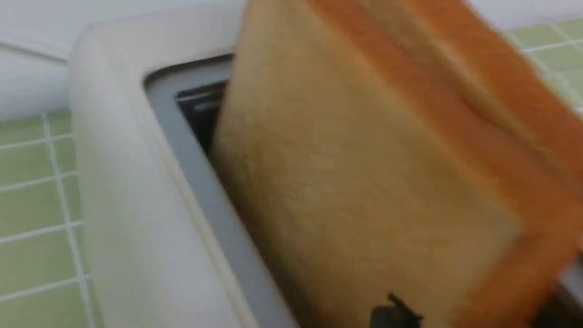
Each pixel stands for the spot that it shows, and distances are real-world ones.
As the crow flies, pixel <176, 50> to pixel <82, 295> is 0.173 metres.
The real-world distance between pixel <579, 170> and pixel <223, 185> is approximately 0.114 metres.
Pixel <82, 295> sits 0.351 metres from the camera.
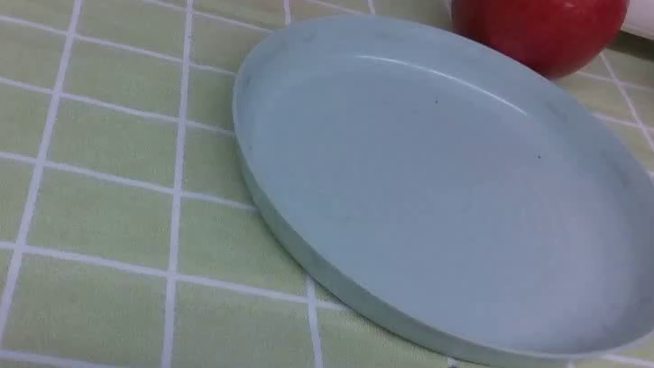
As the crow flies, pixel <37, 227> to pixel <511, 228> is 0.182 metres.
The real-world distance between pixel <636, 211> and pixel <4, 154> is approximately 0.253 metres.
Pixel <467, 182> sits 0.341 metres from the camera.
